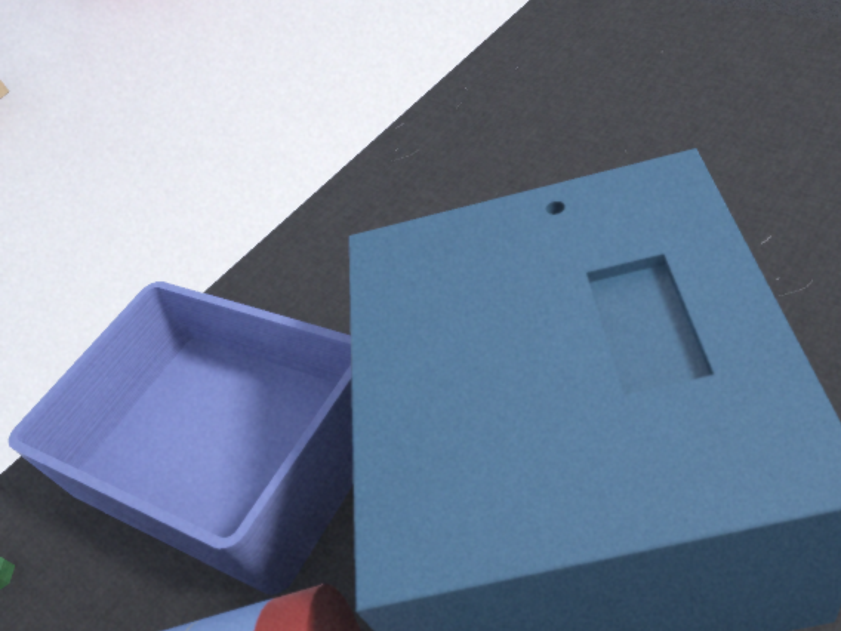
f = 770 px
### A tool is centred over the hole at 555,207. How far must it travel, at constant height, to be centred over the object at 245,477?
~5.9 inches

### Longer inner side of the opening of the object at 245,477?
~4.5 inches

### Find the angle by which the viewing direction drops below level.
~46°

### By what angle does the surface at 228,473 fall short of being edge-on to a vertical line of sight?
~90°

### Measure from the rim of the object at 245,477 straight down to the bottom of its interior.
~1.4 inches

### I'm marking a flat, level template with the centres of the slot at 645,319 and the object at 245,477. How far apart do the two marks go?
~6.7 inches

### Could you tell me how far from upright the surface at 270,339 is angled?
~0°

